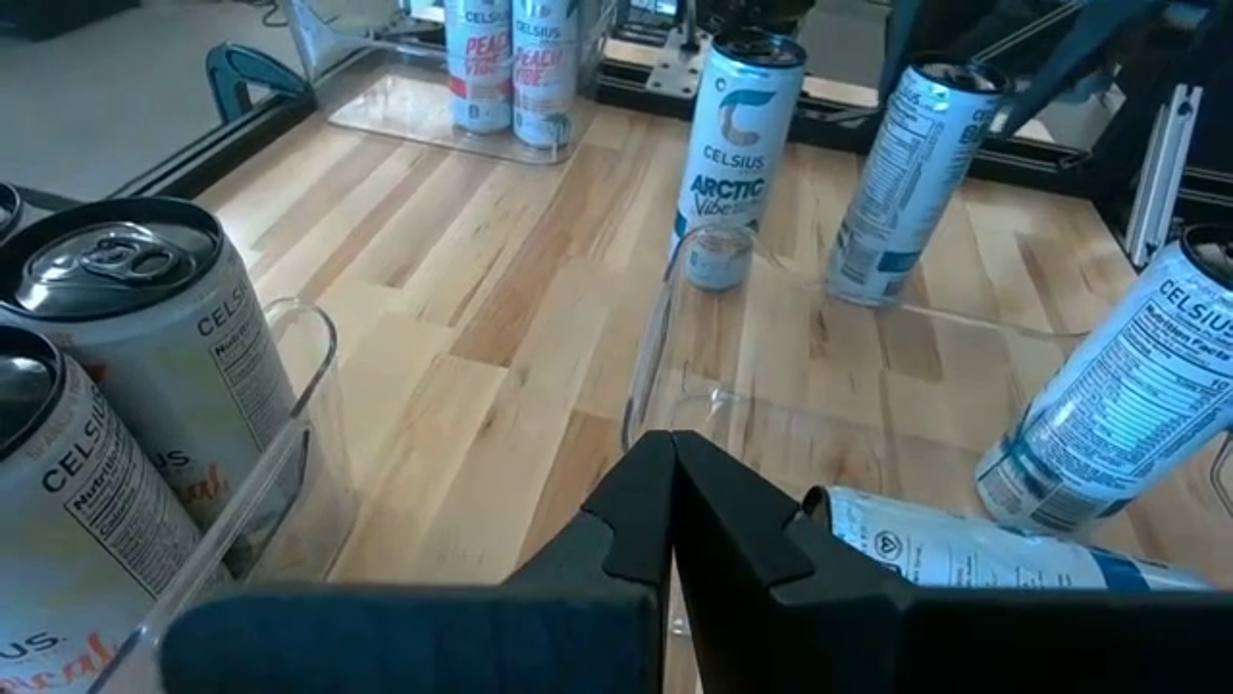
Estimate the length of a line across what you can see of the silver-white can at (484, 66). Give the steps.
Actual span ≈ 5.2 cm
Edge pixels: (449, 66), (511, 66)
Apparent span = 511 - 449 = 62 px
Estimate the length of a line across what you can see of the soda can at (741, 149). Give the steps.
Actual span ≈ 5.5 cm
Edge pixels: (691, 136), (780, 160)
Apparent span = √((780 - 691)² + (160 - 136)²) = 92 px
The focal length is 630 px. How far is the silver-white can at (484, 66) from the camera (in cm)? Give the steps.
Depth = focal length · actual span / apparent span = 630 · 5.2 / 62 = 52.8 cm
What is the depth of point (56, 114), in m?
2.112
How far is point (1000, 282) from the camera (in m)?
0.482
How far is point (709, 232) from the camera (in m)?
0.402
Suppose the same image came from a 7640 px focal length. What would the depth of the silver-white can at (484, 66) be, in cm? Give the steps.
Depth = focal length · actual span / apparent span = 7640 · 5.2 / 62 = 640.8 cm
